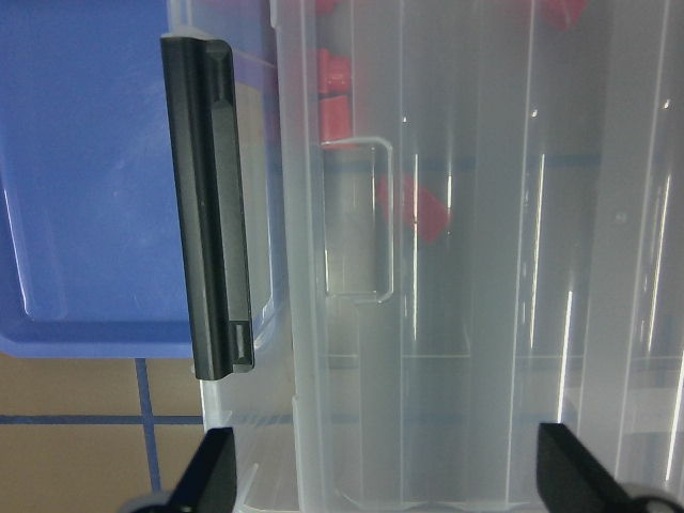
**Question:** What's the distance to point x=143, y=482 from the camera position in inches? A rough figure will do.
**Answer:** About 20 in

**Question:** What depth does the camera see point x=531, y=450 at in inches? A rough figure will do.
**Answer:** About 19 in

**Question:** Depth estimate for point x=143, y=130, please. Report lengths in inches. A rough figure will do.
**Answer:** About 16 in

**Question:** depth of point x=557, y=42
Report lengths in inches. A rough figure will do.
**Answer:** About 15 in

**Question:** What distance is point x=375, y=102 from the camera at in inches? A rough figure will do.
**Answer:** About 16 in

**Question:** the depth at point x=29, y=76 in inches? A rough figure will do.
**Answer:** About 16 in

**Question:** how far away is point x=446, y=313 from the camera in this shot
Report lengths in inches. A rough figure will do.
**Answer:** About 17 in

